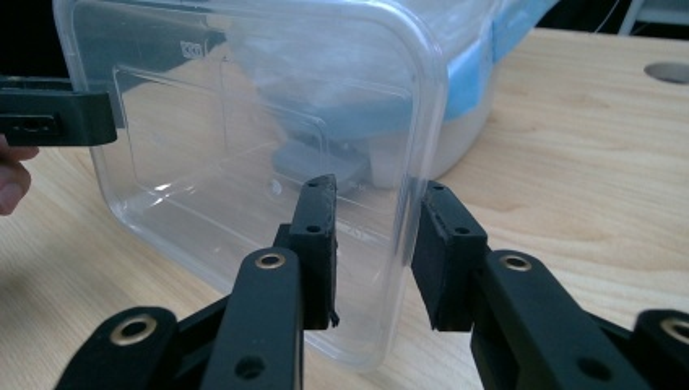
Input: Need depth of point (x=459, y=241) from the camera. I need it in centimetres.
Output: 7.4 centimetres.
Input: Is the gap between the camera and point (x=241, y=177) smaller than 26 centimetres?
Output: Yes.
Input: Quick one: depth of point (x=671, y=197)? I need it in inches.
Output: 9.0 inches.
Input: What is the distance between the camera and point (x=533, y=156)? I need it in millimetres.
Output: 272 millimetres.
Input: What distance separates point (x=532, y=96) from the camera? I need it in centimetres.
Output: 33.4 centimetres.
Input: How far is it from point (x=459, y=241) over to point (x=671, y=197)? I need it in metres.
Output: 0.244 metres.
